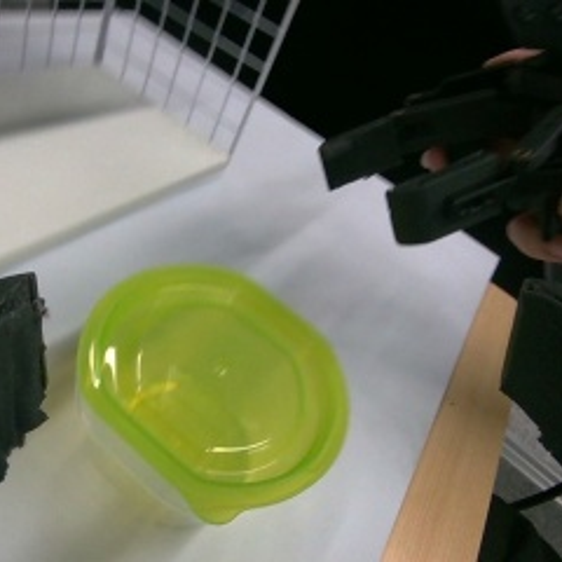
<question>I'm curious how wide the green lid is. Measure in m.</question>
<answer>Close to 0.100 m.</answer>
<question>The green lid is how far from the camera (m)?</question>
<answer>It's 0.195 m away.</answer>
